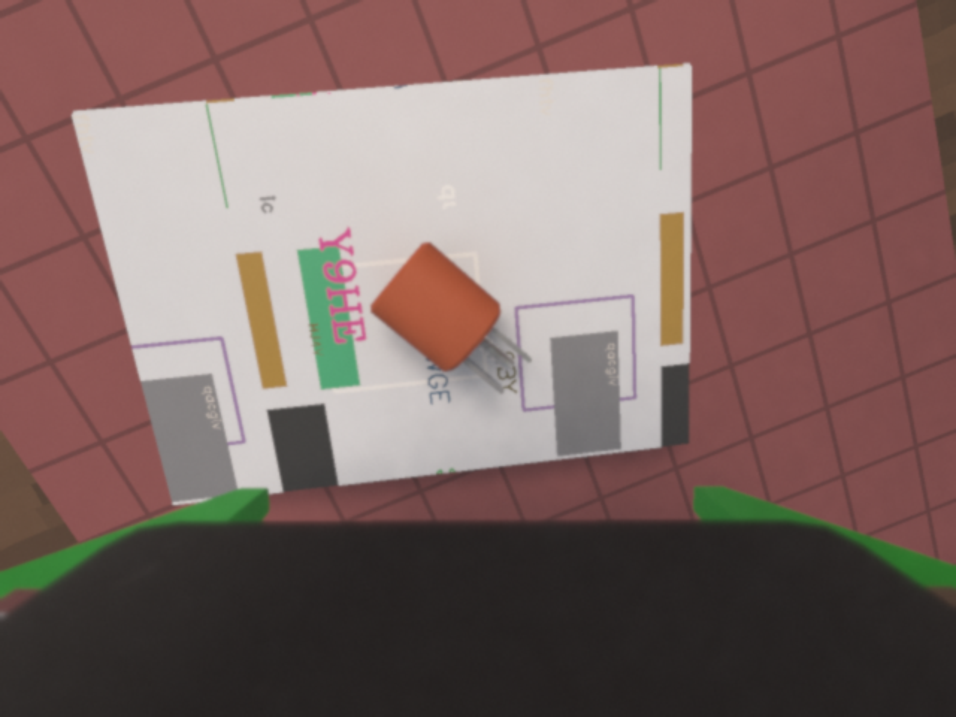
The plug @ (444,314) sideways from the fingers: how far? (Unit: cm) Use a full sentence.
The lateral move that lines the hand up with the plug @ (444,314) is 1.0 cm to the left.
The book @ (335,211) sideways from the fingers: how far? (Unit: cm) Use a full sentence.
The lateral move that lines the hand up with the book @ (335,211) is 4.7 cm to the left.
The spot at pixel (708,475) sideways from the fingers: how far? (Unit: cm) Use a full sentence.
The lateral move that lines the hand up with the spot at pixel (708,475) is 10.1 cm to the right.
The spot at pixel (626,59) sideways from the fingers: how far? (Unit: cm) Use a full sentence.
The lateral move that lines the hand up with the spot at pixel (626,59) is 5.2 cm to the right.
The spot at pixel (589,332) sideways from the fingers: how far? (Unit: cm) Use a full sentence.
The lateral move that lines the hand up with the spot at pixel (589,332) is 3.8 cm to the right.
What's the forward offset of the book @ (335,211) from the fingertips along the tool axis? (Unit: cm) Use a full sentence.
In the gripper's forward direction, the gap from the tips to the book @ (335,211) measures 5.7 cm.
